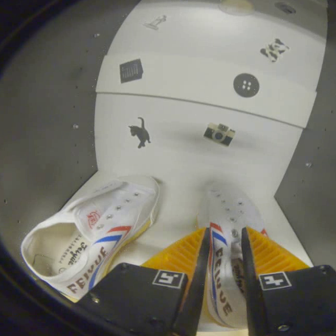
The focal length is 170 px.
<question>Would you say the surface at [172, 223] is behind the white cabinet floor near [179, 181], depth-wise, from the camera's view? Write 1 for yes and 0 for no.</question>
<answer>0</answer>
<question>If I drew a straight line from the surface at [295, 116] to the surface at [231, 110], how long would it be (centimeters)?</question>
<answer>10.4 cm</answer>
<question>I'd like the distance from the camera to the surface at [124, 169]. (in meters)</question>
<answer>0.294 m</answer>
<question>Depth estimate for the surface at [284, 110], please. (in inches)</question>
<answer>7.5 in</answer>
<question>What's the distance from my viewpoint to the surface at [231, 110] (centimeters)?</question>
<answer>21.2 cm</answer>
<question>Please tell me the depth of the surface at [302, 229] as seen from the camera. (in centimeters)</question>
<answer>16.8 cm</answer>
